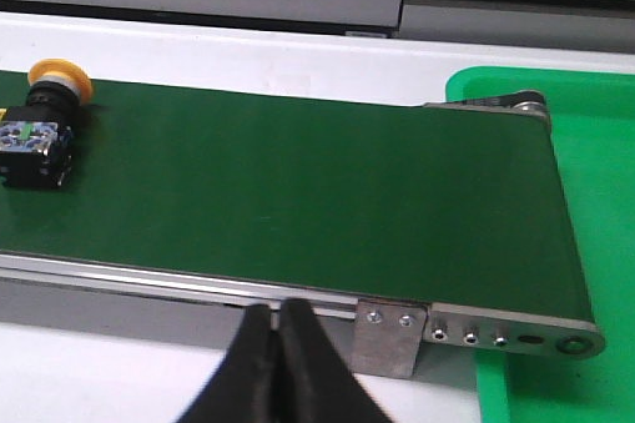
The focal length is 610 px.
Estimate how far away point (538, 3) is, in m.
0.534
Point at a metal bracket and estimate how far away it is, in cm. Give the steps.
Position in the image: (387, 333)
Edges: (354, 335), (420, 343)
Size in pixels = √((420 − 354)² + (343 − 335)²) = 66 px
Real size ≈ 3.3 cm
Depth = focal length × real size / size in pixels = 610 × 3.3 / 66 = 30.5 cm
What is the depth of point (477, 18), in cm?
55.2
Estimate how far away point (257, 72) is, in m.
0.534
